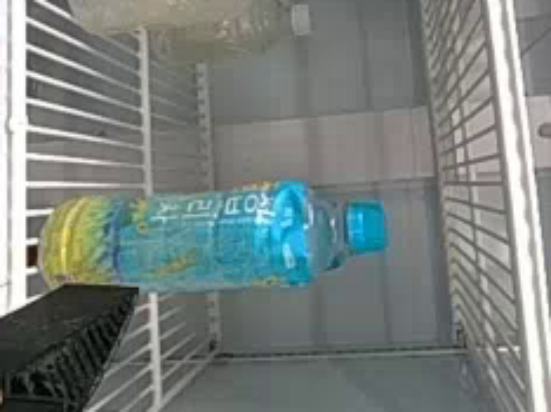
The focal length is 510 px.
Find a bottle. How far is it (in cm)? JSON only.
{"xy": [257, 236], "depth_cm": 28.6}
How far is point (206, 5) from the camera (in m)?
0.362
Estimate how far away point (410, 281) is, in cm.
59.0
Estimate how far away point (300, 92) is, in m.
0.637
